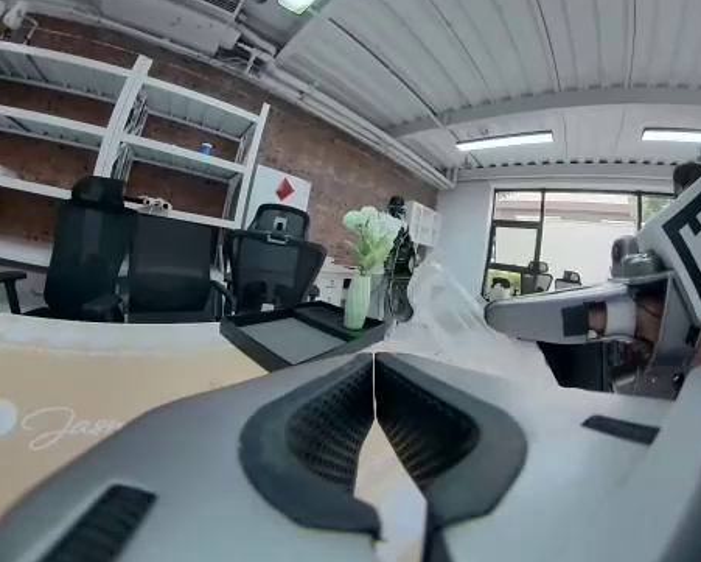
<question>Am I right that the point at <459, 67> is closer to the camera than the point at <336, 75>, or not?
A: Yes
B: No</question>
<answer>A: Yes</answer>
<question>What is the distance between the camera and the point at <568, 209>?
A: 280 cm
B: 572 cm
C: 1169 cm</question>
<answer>A: 280 cm</answer>
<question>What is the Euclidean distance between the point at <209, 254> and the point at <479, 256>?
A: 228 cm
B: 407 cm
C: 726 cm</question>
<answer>B: 407 cm</answer>
